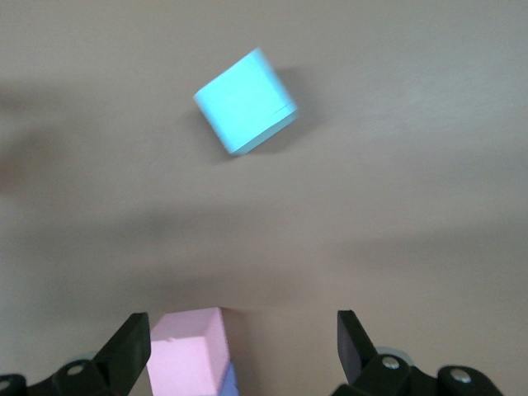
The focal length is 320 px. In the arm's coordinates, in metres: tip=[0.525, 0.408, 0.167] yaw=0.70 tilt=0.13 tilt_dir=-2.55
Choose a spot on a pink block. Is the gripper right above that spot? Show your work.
Pink block: pixel (188, 351)
Where the gripper would land: (274, 240)
Offset right in the image ≈ -0.068 m
Offset up in the image ≈ -0.080 m
Image right, in the arm's axes = (cos(yaw), sin(yaw)) = (cos(0.70), sin(0.70)) = (0.765, 0.644)
Image up, in the arm's axes = (-sin(yaw), cos(yaw)) = (-0.644, 0.765)
Move = offset right × image right + offset up × image up = -0.068 × (0.765, 0.644) + (-0.080) × (-0.644, 0.765) = (-0.001, -0.105) m
New position = tip + move = (0.525, 0.408) + (-0.001, -0.105) = (0.524, 0.303) m
Length of the move = √((-0.001)² + (-0.105)²) = 0.105 m
Lined up (within 0.02 m)? 0.105 ≥ 0.02, so no
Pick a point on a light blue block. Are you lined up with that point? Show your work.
Light blue block: pixel (247, 101)
Where the gripper would land: (274, 240)
Offset right in the image ≈ -0.014 m
Offset up in the image ≈ 0.127 m
Image right, in the arm's axes = (cos(yaw), sin(yaw)) = (cos(0.70), sin(0.70)) = (0.765, 0.644)
Image up, in the arm's axes = (-sin(yaw), cos(yaw)) = (-0.644, 0.765)
Move = offset right × image right + offset up × image up = -0.014 × (0.765, 0.644) + 0.127 × (-0.644, 0.765) = (-0.092, 0.088) m
New position = tip + move = (0.525, 0.408) + (-0.092, 0.088) = (0.433, 0.496) m
Length of the move = √((-0.092)² + 0.088²) = 0.127 m
Lined up (within 0.02 m)? 0.127 ≥ 0.02, so no
